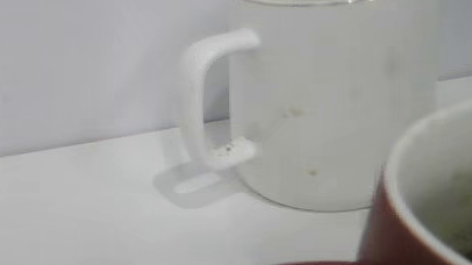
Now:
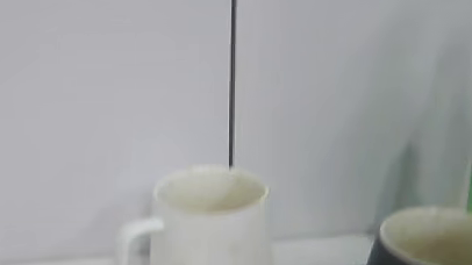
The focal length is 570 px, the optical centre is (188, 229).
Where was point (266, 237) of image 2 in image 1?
[433, 48]
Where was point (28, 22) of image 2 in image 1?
out of view
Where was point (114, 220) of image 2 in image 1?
[161, 72]
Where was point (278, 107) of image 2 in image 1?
out of view
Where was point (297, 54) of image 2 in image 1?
out of view
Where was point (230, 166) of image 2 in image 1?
out of view
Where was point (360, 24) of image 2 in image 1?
out of view
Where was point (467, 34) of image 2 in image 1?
out of view
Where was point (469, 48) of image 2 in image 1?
out of view
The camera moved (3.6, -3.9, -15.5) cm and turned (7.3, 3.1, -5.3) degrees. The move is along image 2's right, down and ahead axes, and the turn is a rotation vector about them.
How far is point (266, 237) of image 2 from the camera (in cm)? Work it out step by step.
In image 1: (433, 48)
Lens distortion: small
Corrected for the turn = (433, 48) rotated by (-7.3, -3.1, 5.3) degrees = (402, 149)
Shift in x = 402 - 266 = 136 px
Pixels from centre = 402 - 188 = 214 px
Depth = (focal length * move right - pixels from centre * move ahead) / shift = (570 * 3.6 - 214 * (-15.5)) / 136 = (2052 - (-3317)) / 136 = 5369 / 136 = 39.5 cm
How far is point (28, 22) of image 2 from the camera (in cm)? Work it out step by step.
In image 1: out of view, so can't triangulate
Depth by eye ~ 39.7 cm
